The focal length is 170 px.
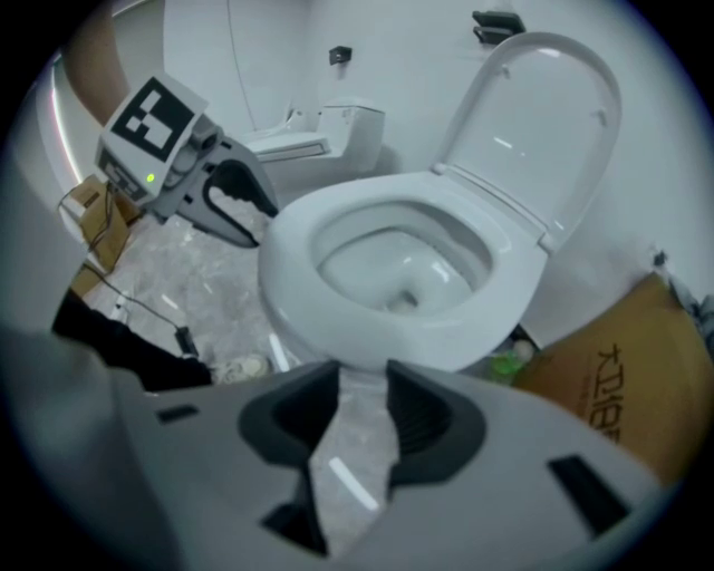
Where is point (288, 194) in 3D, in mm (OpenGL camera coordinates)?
(-342, 411, -704)

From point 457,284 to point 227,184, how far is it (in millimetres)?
492

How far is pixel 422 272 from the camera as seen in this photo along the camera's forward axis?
459 mm

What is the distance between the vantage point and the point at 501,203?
30.5 cm

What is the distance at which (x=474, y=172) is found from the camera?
35.1cm

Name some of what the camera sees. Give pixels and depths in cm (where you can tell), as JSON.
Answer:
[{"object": "lid", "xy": [546, 122]}, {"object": "seat", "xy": [293, 251], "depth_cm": 16.9}]

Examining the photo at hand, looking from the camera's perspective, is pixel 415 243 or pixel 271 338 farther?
pixel 271 338

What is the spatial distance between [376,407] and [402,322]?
17.95 inches

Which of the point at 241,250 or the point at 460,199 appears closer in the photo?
the point at 460,199

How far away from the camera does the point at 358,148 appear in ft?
2.140

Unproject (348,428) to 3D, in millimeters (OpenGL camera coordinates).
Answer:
(-36, -425, -392)

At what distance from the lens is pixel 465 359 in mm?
126

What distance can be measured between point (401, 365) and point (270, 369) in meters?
0.543

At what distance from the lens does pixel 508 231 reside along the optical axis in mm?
272

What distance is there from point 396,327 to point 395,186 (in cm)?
29.4

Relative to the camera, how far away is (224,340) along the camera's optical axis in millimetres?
492

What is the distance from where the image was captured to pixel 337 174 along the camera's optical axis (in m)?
0.715

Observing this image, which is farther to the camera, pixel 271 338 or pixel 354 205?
pixel 271 338
